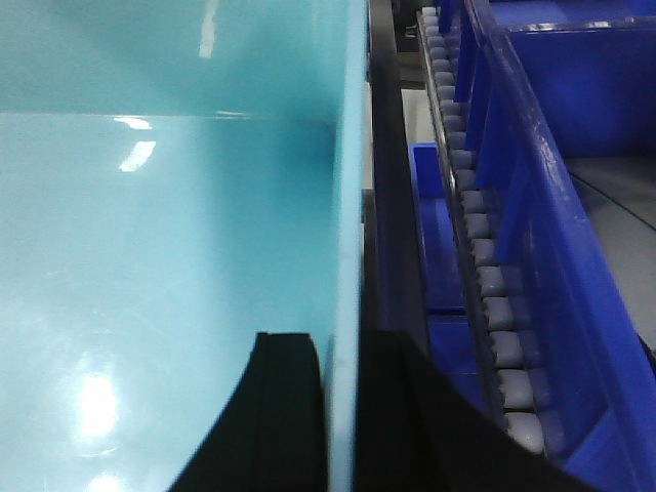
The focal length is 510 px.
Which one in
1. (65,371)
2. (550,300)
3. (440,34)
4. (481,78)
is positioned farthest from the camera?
(440,34)

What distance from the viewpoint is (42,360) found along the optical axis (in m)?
0.202

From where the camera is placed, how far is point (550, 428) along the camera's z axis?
369 mm

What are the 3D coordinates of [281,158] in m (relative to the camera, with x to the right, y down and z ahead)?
(-0.021, -0.031, 0.222)

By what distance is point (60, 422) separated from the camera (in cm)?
19.2

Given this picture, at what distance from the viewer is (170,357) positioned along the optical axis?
20.5 centimetres

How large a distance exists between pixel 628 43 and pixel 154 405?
20.45 inches

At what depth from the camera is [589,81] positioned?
513mm

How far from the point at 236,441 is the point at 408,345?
40 millimetres

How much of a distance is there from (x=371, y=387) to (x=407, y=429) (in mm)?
11

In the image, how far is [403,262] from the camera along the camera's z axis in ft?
1.315

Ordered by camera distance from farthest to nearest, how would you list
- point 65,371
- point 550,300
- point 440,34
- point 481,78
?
1. point 440,34
2. point 481,78
3. point 550,300
4. point 65,371

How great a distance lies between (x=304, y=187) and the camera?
0.233m

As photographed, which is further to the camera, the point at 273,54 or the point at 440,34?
the point at 440,34

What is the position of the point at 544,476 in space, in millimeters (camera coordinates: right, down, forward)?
(28, 32, 67)

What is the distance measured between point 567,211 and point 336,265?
0.223 m

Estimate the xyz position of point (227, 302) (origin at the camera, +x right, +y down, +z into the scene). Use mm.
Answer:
(-42, 30, 211)

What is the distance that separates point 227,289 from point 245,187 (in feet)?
0.143

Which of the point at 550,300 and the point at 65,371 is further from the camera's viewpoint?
the point at 550,300

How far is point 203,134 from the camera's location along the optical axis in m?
0.225

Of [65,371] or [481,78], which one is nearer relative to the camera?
[65,371]

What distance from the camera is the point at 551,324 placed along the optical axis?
1.178 feet

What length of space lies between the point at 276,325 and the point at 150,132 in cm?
9.9
